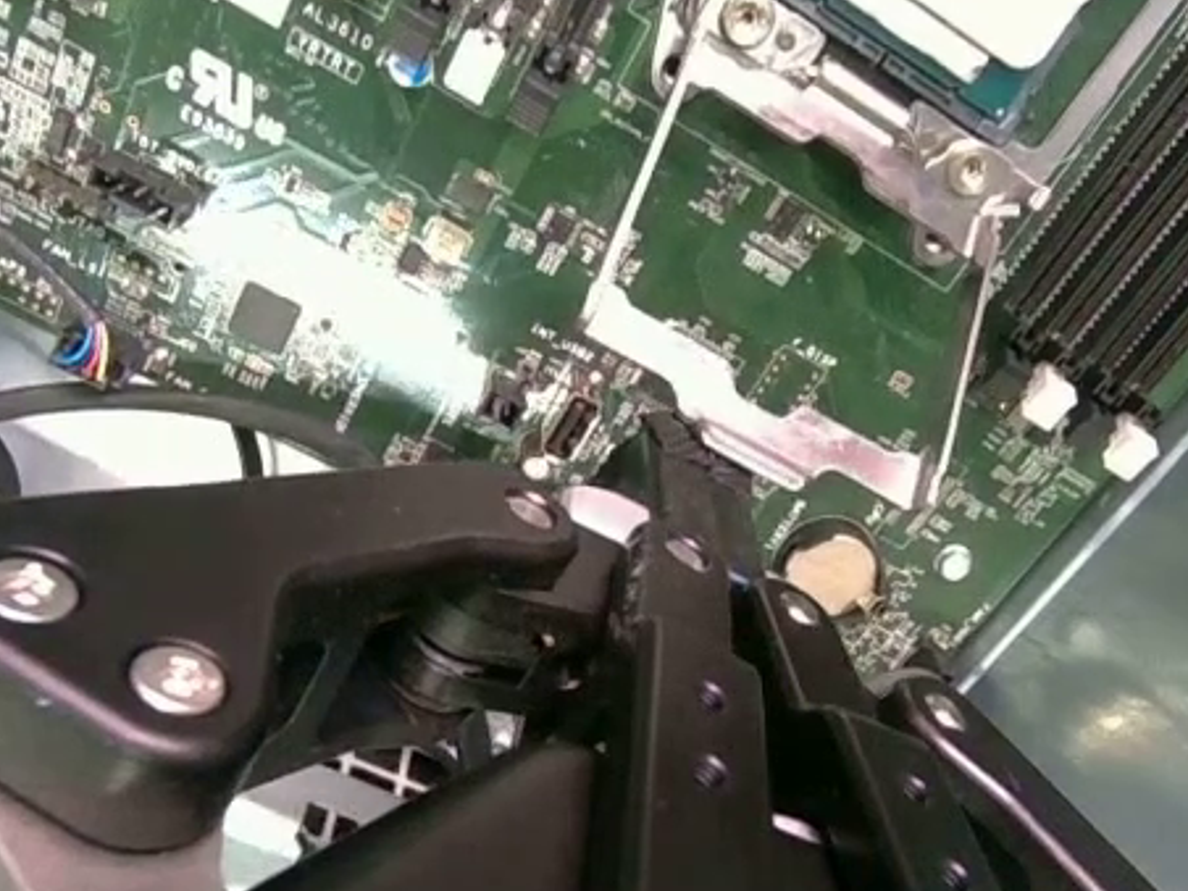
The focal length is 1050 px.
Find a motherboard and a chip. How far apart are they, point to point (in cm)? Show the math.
Motherboard: at (915, 201), depth ≈ 18.3 cm
Chip: at (261, 319), depth ≈ 19.3 cm
Difference in the image plane ≈ 12.0 cm
Depth difference = 19.3 − 18.3 = 1.0 cm
Distance = √(difference in the image plane² + depth difference²) = √(12.0² + 1.0²) = 12.0 cm
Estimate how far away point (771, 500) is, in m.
0.214
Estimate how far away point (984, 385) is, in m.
0.184
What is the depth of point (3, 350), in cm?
20.7
